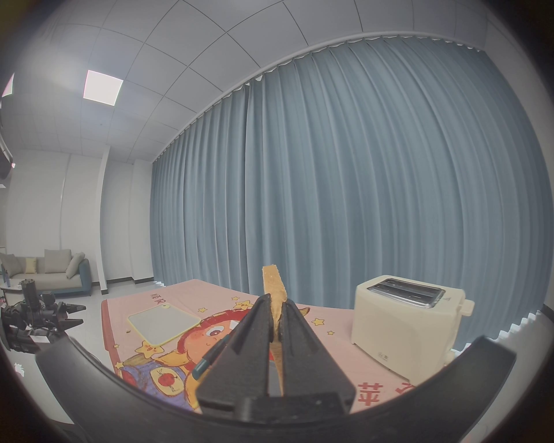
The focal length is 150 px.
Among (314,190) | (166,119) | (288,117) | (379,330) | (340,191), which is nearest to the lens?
(379,330)

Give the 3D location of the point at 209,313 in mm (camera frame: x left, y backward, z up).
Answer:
(254, -477, -344)

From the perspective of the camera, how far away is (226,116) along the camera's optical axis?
1.538m

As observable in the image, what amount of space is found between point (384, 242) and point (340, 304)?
1.668 ft

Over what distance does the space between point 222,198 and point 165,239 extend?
1.714 metres

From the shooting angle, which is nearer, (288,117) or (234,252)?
(288,117)

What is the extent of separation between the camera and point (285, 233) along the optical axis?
3.835ft

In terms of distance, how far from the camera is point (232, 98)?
1509 mm

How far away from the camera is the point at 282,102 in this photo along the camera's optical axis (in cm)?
114.3

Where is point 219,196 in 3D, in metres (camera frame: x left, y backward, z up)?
(0.603, -1.509, 0.261)

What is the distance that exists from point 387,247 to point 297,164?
2.779 feet

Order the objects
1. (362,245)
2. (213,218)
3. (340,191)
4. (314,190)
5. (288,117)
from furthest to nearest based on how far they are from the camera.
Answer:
(213,218)
(288,117)
(314,190)
(340,191)
(362,245)

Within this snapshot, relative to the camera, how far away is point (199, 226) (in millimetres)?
1696

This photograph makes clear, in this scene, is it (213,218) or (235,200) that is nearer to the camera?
(235,200)

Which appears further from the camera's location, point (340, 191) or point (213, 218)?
point (213, 218)

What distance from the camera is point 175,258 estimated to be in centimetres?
207.0

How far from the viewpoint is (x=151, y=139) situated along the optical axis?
2134 mm

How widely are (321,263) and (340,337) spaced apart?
0.670 m

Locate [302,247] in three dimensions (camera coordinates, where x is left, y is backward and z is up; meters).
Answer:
(-0.184, -1.063, -0.190)

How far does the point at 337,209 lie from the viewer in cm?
93.8

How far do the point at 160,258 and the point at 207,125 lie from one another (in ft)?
8.413

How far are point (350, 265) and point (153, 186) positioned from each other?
12.839 ft

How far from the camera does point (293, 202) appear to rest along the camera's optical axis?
3.583 ft
